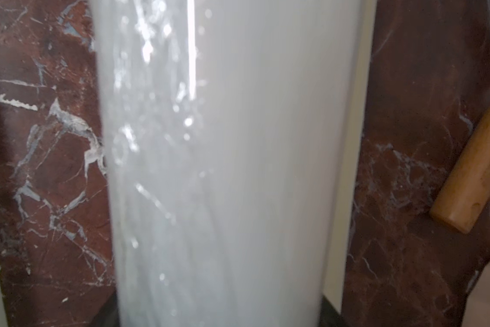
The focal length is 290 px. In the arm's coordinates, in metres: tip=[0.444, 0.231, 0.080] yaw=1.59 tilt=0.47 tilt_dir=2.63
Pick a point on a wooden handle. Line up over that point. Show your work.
Wooden handle: pixel (464, 194)
Spot straight below the gripper: (184, 222)
Offset right in the picture ~ 0.169 m
Offset up in the picture ~ 0.012 m
Picture right, in the arm's axes = (cos(yaw), sin(yaw)) = (cos(1.59), sin(1.59)) = (-0.019, 1.000)
Picture up, in the arm's axes = (-sin(yaw), cos(yaw)) = (-1.000, -0.019)
Move = offset right * picture right + offset up * picture up = 0.169 * (-0.019, 1.000) + 0.012 * (-1.000, -0.019) = (-0.015, 0.169) m
New position = tip + move = (0.444, 0.231) + (-0.015, 0.169) = (0.429, 0.400) m
Length of the move = sqrt((-0.015)**2 + 0.169**2) = 0.170 m
Lined up before moving (within 0.02 m)? 0.170 >= 0.02, so no
